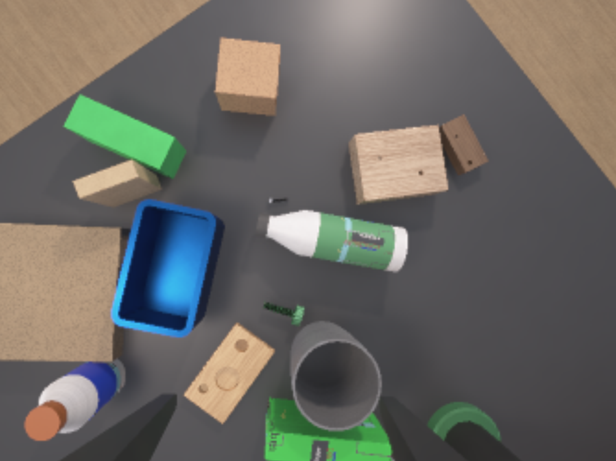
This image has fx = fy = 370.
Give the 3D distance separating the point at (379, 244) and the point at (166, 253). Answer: 0.258 metres
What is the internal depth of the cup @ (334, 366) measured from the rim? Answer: 0.104 metres
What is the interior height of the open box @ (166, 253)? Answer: 0.069 metres
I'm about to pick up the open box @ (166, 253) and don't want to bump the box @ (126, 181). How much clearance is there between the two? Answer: 0.023 metres
